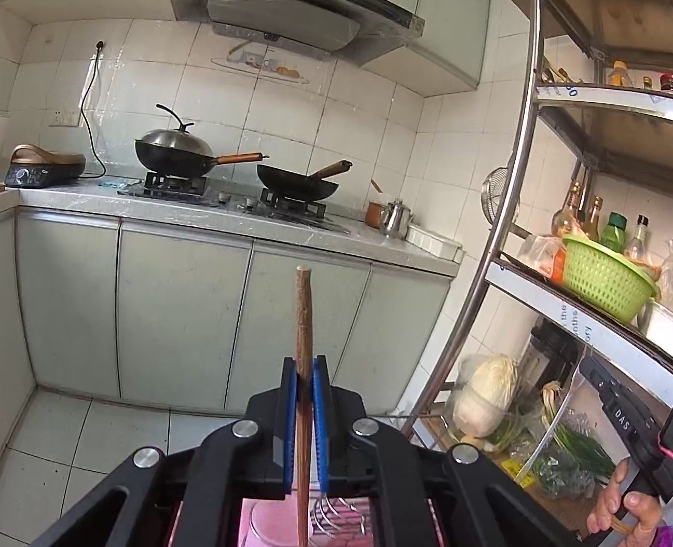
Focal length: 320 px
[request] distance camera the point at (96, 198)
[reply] Approx. 67.5 centimetres
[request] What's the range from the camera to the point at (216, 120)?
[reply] Approx. 121.2 centimetres
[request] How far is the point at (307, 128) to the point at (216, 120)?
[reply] Approx. 41.9 centimetres
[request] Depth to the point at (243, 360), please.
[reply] Approx. 102.4 centimetres
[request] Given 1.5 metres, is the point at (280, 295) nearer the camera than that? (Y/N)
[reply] Y
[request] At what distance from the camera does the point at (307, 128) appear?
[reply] Approx. 137.0 centimetres
